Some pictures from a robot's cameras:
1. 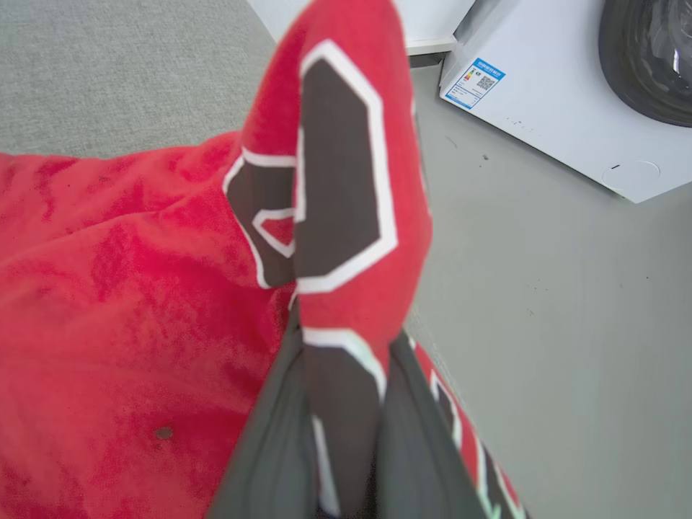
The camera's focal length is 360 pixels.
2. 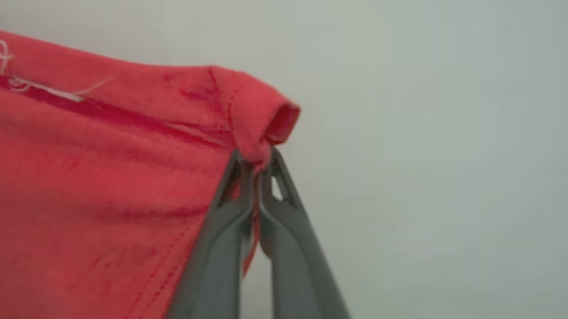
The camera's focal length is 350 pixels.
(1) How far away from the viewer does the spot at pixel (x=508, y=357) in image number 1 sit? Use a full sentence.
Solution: Measured from the camera, the spot at pixel (x=508, y=357) in image number 1 is 57.1 cm away.
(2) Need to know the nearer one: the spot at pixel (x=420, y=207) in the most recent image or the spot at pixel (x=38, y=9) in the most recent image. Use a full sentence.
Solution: Of the spot at pixel (x=420, y=207) in the most recent image and the spot at pixel (x=38, y=9) in the most recent image, the camera is closer to the spot at pixel (x=38, y=9) in the most recent image.
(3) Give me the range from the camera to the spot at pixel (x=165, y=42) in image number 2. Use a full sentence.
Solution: Looking through the camera, the spot at pixel (x=165, y=42) in image number 2 is about 22.7 cm away.
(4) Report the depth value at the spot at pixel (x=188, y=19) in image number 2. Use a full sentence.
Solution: In camera coordinates, the spot at pixel (x=188, y=19) in image number 2 has a depth of 22.0 cm.
